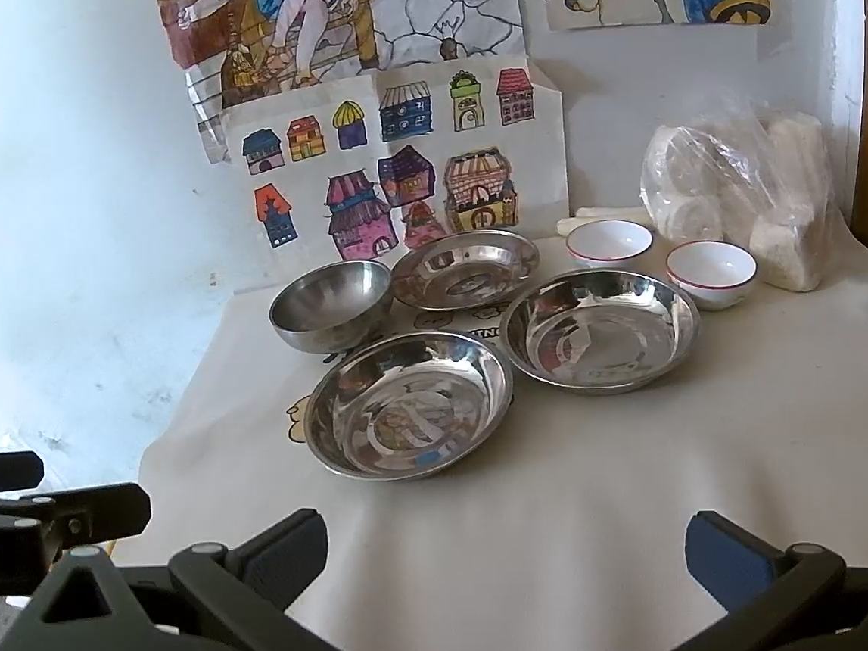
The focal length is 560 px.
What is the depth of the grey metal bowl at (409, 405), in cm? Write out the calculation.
True size ≈ 17.1 cm
Edges: (304, 427), (511, 386)
Size in the image = √((511 - 304)² + (427 - 386)²) = 211 px
Distance = focal length · true size / size in the image = 560 · 17.1 / 211 = 45.4 cm
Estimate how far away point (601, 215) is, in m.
0.643
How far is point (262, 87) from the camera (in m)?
0.530
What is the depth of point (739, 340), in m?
0.472
